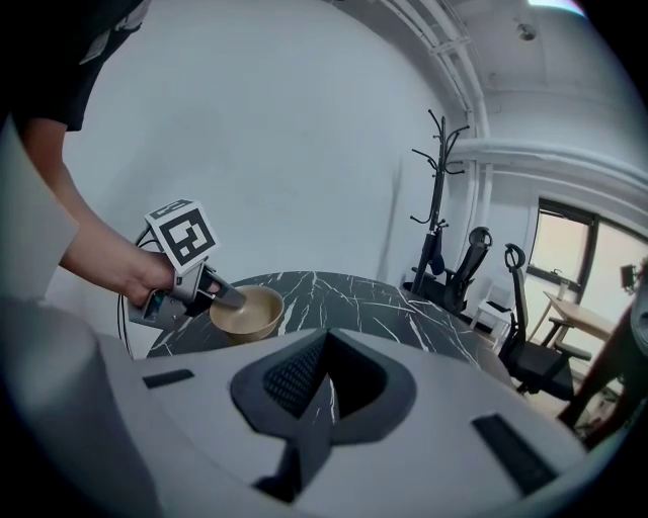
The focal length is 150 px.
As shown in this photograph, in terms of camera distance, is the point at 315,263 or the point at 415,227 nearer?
the point at 315,263

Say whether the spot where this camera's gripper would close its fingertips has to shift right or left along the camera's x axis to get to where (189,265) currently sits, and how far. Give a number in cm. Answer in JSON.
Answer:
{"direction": "left", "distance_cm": 14.8}

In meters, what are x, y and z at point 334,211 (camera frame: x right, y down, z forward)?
(0.031, -0.236, 0.811)

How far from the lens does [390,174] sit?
96.0 centimetres

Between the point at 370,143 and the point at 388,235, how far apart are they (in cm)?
65.6

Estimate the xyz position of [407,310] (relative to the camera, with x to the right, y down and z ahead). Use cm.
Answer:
(25.7, 18.1, 45.1)

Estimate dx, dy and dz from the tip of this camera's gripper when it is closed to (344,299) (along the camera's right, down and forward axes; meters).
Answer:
(0.058, 0.092, 0.370)

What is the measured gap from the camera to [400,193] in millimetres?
1067

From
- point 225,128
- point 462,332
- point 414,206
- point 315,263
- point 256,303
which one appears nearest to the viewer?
point 256,303

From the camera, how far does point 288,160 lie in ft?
1.987

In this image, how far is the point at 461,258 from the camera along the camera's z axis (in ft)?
4.940

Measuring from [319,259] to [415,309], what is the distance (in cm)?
54.2

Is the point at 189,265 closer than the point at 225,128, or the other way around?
the point at 189,265

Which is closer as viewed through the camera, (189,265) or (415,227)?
(189,265)

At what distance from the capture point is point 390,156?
914mm

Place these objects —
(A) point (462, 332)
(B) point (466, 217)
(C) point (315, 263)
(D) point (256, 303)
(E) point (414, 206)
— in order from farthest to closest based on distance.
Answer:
(B) point (466, 217) → (E) point (414, 206) → (C) point (315, 263) → (A) point (462, 332) → (D) point (256, 303)

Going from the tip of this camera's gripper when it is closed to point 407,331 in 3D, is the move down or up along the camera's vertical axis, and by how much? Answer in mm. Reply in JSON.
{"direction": "down", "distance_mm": 146}

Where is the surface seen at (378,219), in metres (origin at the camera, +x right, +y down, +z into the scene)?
(0.339, -0.249, 1.007)

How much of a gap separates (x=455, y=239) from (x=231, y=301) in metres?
2.217

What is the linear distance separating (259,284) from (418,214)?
1418 millimetres

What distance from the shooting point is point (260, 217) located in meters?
0.619

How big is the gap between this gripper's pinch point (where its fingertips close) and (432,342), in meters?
0.366

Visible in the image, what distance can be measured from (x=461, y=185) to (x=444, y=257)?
0.956 m

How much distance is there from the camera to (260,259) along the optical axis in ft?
2.187

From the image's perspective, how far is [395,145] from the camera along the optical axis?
91.2cm

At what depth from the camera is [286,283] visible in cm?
52.9

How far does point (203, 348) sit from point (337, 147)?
3.097 feet
